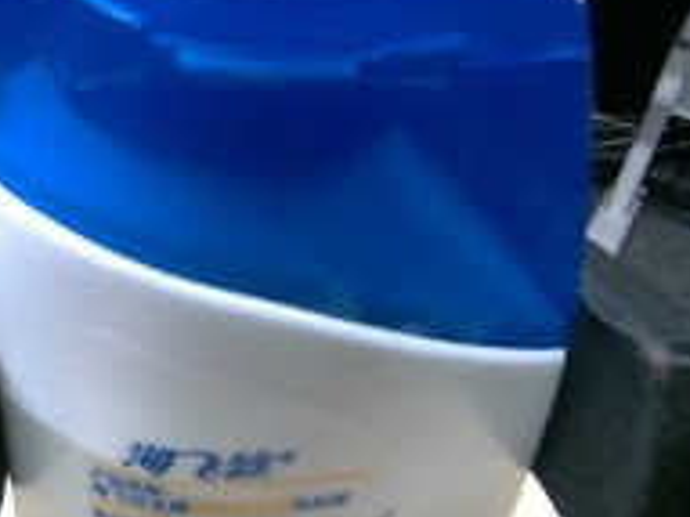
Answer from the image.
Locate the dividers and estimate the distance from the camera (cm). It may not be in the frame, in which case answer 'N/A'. N/A
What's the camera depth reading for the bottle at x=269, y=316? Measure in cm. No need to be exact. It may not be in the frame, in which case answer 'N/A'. The bottle at x=269, y=316 sits about 6 cm away.
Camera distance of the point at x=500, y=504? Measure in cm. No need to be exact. 9 cm, roughly.
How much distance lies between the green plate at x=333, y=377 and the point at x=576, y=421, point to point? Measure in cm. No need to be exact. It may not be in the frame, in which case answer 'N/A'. N/A
